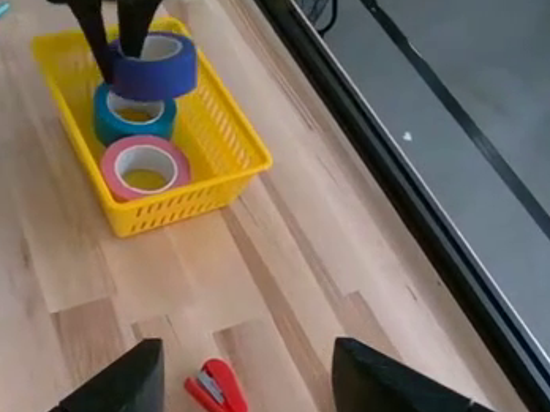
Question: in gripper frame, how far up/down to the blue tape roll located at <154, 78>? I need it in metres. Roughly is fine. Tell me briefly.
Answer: You'd move 0.06 metres up.

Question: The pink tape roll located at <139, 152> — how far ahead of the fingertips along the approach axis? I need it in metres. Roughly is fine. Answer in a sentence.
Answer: Measured along the approach axis, the fingertips are short of the pink tape roll located at <139, 152> by 0.27 metres.

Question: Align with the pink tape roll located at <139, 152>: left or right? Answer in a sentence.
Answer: To bring the tool in line with the pink tape roll located at <139, 152>, nudge it left.

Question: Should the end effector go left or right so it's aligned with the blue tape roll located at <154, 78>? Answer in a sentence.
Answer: Relative to the end effector, the blue tape roll located at <154, 78> falls on the left.

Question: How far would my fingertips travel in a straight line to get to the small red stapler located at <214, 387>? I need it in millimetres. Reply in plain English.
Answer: Straight-line range from the fingertips to the small red stapler located at <214, 387>: 194 millimetres.

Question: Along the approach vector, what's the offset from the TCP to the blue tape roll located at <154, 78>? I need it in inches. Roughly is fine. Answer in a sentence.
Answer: Along where the gripper points, the separation between its tips and the blue tape roll located at <154, 78> is 10 inches.

